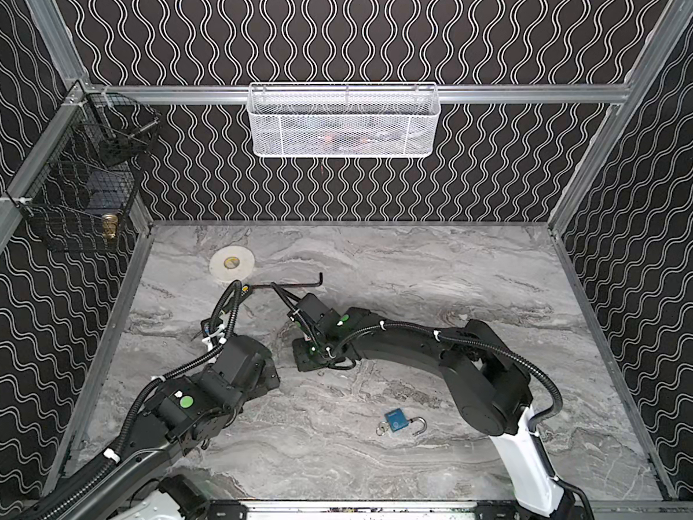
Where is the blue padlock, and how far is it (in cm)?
(396, 420), 87.4 cm
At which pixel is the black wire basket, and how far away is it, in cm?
(80, 191), 95.6 cm
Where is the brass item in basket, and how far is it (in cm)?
(110, 221), 82.7 cm
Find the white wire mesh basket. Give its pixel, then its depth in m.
(340, 120), 0.615 m
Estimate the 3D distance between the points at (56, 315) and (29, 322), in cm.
7.0
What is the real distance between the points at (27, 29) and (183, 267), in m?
0.578
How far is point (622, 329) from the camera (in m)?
0.983
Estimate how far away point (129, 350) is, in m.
0.978
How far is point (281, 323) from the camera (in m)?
1.019
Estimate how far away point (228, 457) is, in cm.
84.1
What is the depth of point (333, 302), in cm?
106.1
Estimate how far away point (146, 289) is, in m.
1.086
